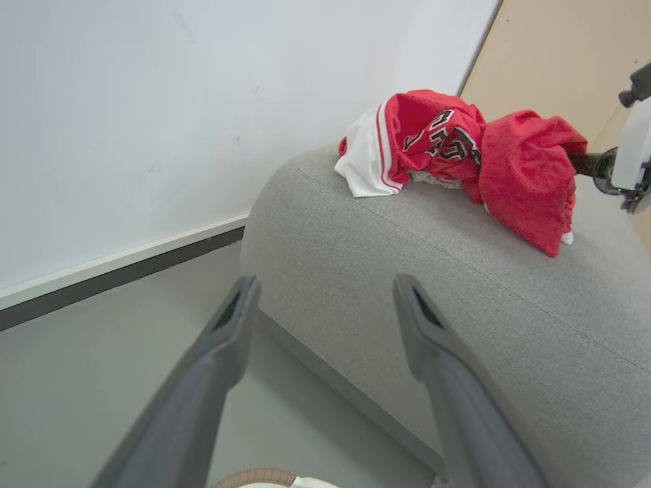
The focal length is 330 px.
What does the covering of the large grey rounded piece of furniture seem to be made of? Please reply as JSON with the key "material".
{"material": "fabric"}

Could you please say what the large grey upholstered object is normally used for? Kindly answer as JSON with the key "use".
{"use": "sitting on"}

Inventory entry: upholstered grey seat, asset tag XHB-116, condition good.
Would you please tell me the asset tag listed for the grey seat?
XHB-116

Please compare the seat @ (460,306) and the dark baseboard @ (53,297) and say which is nearer to the camera.
The seat

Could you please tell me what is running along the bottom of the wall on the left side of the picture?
A baseboard

